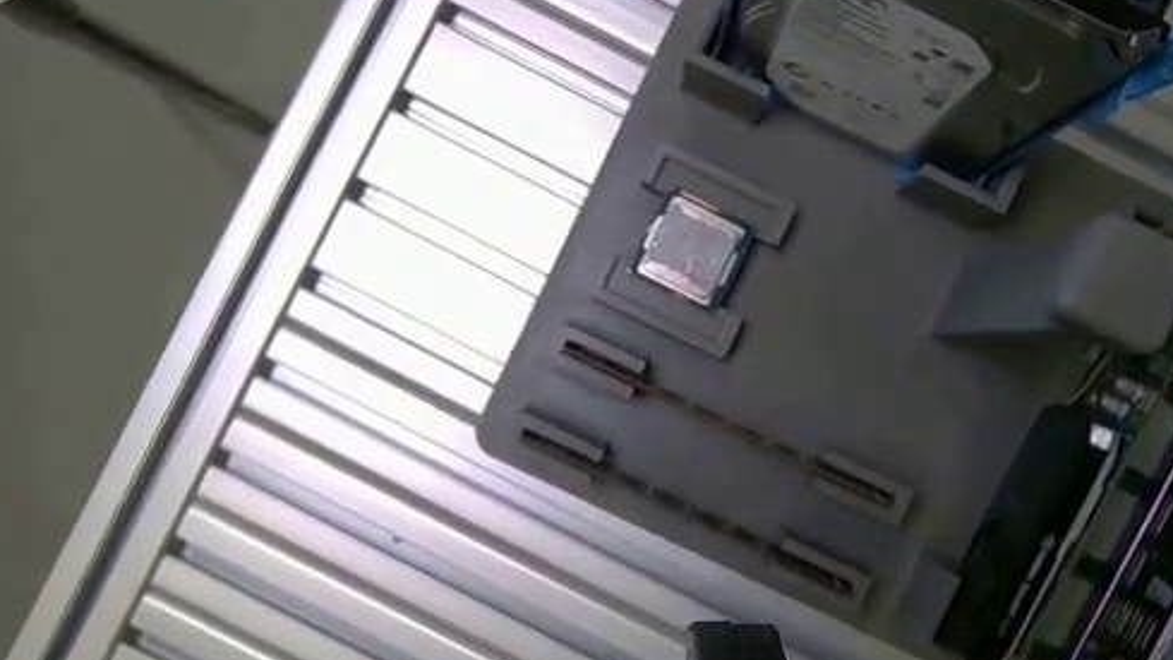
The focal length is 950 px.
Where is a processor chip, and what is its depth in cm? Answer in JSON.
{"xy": [694, 248], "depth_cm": 35.5}
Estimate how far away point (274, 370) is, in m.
0.373
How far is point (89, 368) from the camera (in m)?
1.160
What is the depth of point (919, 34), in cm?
26.0
